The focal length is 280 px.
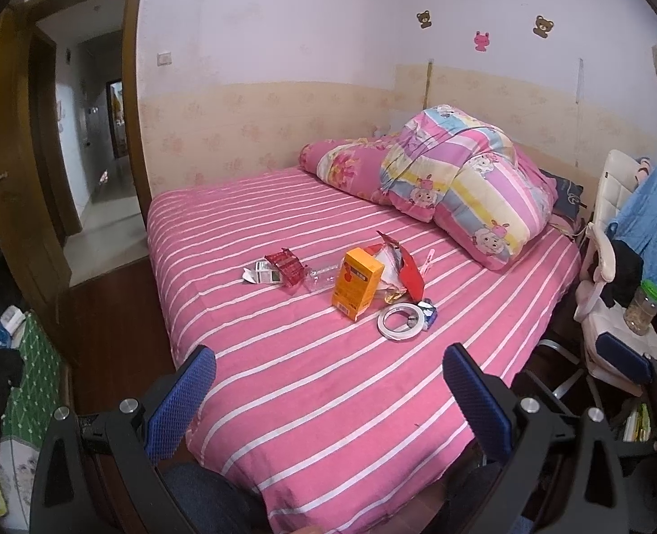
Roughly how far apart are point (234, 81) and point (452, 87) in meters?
1.613

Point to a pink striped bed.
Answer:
(313,381)

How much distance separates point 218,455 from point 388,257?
0.548 meters

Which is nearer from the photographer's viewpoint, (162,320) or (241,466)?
(241,466)

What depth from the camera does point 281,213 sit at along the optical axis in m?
1.032

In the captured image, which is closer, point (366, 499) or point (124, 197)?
point (366, 499)

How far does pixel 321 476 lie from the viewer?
331 millimetres

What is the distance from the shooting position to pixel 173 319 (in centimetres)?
64.3

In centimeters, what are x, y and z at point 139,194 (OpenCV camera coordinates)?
(-116.2, -44.9, 137.2)

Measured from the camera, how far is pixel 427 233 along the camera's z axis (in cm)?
96.5

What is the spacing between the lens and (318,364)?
499 millimetres

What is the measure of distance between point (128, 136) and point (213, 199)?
30.69 inches

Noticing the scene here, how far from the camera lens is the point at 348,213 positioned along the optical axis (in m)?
1.055

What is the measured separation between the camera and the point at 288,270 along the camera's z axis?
0.663 metres

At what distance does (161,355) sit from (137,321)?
0.975 feet

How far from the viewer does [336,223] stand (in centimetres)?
98.5

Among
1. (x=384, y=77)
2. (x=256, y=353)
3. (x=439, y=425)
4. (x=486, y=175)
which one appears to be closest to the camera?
(x=439, y=425)

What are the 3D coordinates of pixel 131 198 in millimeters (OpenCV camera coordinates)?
(-2241, -787, 2503)
